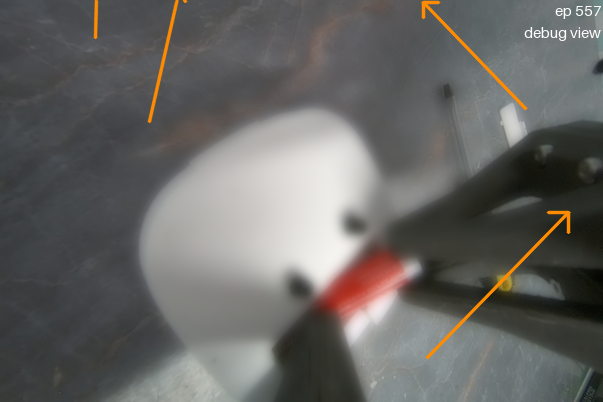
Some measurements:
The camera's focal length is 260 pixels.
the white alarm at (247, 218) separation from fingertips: 4.5 cm
